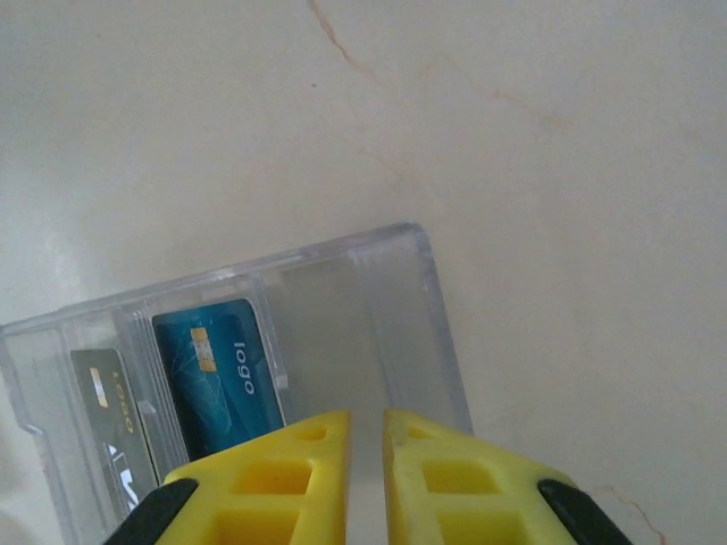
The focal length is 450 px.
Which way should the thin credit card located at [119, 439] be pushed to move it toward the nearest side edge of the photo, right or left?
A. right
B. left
B.
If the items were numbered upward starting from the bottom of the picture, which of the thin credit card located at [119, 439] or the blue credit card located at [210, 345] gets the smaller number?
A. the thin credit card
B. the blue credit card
A.
